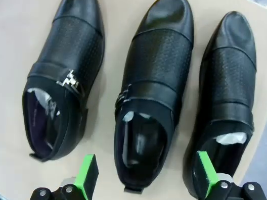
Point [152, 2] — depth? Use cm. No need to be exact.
25 cm
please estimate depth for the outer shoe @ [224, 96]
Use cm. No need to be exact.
19 cm
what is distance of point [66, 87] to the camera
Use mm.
214 mm
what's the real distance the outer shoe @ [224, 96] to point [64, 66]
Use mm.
196 mm
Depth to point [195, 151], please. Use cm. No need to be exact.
21 cm
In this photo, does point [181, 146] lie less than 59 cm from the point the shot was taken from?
yes
